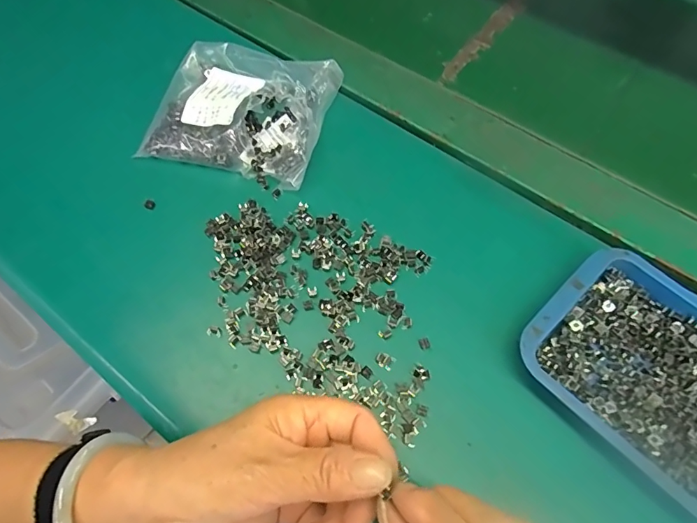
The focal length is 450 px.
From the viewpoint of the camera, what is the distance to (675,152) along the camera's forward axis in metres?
0.396

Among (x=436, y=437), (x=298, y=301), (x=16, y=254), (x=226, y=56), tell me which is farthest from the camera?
(x=16, y=254)

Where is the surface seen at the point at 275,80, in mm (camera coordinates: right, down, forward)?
(-63, -155, 381)

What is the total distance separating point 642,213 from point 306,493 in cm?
31.9

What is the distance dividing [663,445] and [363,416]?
18.7cm

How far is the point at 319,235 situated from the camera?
1.110 feet

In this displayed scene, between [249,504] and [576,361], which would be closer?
[249,504]

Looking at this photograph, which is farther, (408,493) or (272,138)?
(272,138)

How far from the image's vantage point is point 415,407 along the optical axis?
0.948 feet

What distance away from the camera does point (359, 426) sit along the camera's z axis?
0.752 ft

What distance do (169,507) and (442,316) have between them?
8.12 inches

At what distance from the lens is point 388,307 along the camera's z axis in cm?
31.8

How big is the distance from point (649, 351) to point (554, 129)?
20.6 centimetres

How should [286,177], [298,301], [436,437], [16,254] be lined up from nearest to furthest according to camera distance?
[436,437]
[298,301]
[286,177]
[16,254]

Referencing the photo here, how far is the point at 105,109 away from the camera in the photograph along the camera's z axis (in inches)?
37.65

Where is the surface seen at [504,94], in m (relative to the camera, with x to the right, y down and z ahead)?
(0.145, -0.156, 0.430)

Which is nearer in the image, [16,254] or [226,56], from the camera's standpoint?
[226,56]

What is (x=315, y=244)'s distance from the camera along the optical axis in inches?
13.19

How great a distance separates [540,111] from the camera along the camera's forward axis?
1.385 ft

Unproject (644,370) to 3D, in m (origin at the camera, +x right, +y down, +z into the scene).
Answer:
(0.188, 0.069, 0.299)

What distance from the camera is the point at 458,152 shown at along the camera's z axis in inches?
14.97

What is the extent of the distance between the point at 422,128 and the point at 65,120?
3.089 feet

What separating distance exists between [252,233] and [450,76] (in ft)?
0.807
